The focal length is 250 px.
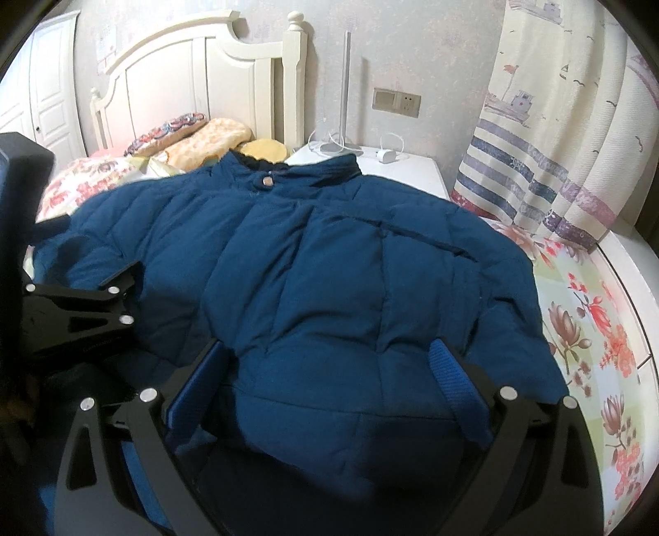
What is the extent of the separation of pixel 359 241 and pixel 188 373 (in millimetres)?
111

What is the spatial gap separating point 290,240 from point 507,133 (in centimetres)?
69.7

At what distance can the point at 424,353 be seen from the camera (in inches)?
4.51

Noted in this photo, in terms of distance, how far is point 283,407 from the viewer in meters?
0.089

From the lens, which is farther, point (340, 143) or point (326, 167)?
point (340, 143)

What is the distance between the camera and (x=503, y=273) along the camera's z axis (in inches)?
6.06

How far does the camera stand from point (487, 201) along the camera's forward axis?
0.601 m

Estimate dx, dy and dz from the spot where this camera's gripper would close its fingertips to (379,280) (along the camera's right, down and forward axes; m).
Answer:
(0.025, -0.032, 0.000)

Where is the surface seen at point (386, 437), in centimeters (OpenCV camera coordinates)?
(2.2, 6.4, 8.0)

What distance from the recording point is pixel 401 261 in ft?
0.467

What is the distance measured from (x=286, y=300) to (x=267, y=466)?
0.080 m

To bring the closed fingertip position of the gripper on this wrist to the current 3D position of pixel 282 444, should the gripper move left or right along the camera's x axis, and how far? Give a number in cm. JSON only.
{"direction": "left", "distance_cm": 1.8}

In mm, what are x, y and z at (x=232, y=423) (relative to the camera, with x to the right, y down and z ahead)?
(-41, 66, 89)

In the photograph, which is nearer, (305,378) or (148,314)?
(305,378)

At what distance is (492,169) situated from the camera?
55.4 centimetres

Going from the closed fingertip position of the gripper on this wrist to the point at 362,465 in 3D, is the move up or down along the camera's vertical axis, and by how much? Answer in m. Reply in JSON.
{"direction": "down", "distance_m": 0.036}

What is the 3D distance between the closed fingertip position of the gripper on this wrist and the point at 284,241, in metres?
0.061

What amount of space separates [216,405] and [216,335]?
0.036 meters

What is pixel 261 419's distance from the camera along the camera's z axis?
0.087m

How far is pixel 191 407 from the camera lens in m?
0.071

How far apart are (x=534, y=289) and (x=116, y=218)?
372mm

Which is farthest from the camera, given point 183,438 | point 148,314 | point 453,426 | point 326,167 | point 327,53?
point 327,53

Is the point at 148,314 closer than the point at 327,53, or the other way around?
the point at 148,314

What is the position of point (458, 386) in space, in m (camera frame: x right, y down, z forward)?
(0.050, 0.045, 0.082)

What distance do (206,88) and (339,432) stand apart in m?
1.266

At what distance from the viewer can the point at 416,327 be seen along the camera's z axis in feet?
0.387

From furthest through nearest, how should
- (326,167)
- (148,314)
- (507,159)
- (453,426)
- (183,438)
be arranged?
(507,159) > (326,167) > (148,314) > (453,426) > (183,438)
